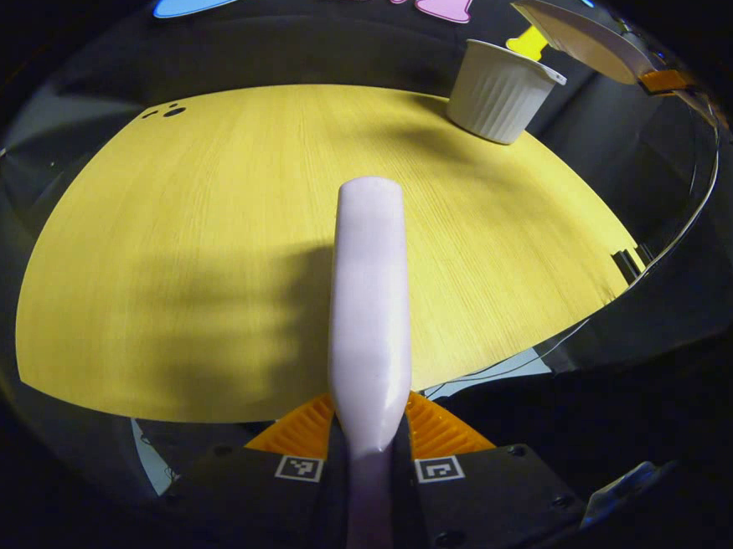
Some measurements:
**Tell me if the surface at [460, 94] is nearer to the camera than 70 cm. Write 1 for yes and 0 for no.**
1

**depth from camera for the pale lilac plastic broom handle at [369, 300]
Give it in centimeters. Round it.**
11 cm

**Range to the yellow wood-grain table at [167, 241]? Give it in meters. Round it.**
0.20 m

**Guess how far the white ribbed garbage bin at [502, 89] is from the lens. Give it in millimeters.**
313 mm

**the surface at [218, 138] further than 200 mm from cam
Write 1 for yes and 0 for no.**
1

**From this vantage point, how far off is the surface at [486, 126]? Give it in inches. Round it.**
16 in

